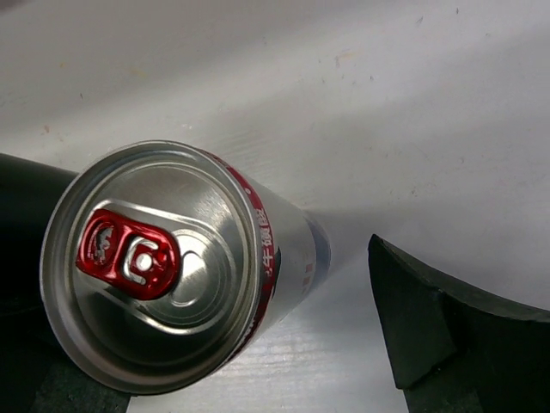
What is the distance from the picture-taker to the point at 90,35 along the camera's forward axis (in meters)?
0.252

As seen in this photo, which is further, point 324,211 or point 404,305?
point 324,211

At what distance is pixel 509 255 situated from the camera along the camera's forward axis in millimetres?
168

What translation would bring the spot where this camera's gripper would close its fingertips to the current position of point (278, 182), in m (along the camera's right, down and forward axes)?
(0.003, -0.032, 0.053)

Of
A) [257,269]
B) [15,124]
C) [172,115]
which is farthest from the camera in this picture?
[15,124]

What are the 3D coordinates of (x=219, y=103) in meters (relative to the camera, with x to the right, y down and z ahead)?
(-0.041, -0.065, 0.218)

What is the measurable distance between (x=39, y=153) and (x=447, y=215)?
11.16 inches

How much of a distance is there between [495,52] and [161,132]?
0.205m

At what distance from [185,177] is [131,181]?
1.4 centimetres

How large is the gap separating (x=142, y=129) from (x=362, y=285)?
176 mm

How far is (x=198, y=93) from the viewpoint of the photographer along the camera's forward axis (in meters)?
0.223

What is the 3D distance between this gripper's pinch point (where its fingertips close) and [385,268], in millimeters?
50

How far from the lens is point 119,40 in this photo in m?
0.245

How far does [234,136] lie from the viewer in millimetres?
213

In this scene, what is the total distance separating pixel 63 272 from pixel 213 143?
147 millimetres

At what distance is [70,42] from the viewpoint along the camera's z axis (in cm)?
25.6

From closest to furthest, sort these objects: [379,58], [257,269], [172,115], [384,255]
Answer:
[257,269] < [384,255] < [379,58] < [172,115]

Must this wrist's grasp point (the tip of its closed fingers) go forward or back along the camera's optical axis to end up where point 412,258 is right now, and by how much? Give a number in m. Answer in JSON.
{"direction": "back", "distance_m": 0.032}

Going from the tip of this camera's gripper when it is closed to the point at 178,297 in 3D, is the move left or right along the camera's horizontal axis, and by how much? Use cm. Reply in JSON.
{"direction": "left", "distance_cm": 1.9}

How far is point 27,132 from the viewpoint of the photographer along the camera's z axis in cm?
25.7

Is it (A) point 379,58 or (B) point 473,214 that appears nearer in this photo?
(B) point 473,214

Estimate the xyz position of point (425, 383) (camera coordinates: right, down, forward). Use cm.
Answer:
(3.8, 4.8, 9.0)

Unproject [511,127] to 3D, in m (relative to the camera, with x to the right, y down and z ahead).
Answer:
(0.120, -0.040, 0.174)

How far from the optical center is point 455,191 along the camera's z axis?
0.582 ft

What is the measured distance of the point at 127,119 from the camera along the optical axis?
23.5 centimetres

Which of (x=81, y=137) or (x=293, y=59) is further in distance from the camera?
(x=81, y=137)

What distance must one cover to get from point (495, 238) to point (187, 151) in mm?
164
